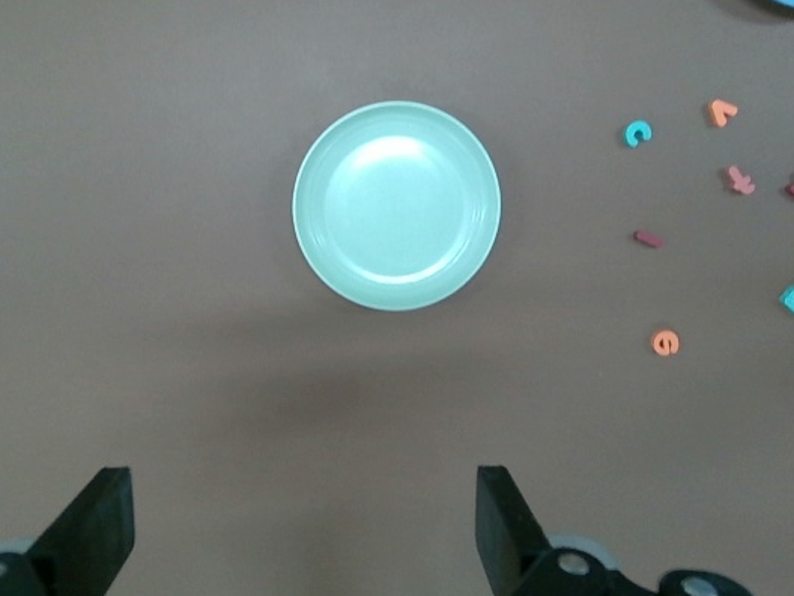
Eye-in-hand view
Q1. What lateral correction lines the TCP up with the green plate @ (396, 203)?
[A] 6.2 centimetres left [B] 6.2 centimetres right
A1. B

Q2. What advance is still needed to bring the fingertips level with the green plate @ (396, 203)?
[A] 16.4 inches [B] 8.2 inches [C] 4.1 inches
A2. A

